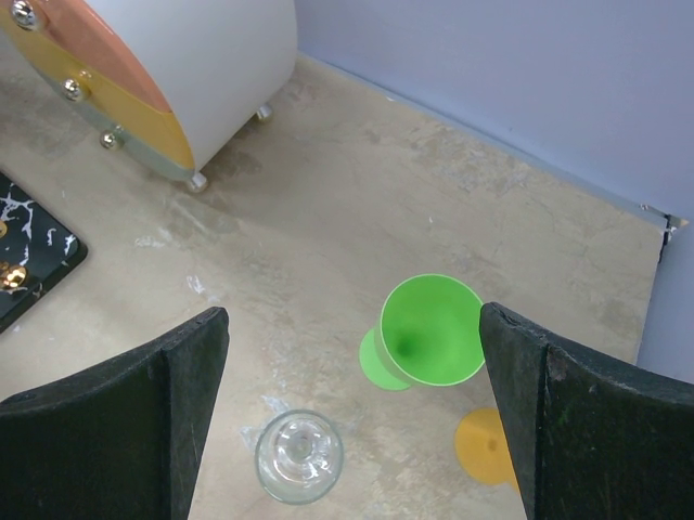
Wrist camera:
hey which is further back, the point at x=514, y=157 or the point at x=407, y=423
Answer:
point at x=514, y=157
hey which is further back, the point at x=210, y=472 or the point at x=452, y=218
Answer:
point at x=452, y=218
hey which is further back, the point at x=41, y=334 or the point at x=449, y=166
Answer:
point at x=449, y=166
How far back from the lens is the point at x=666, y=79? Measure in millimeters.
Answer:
437
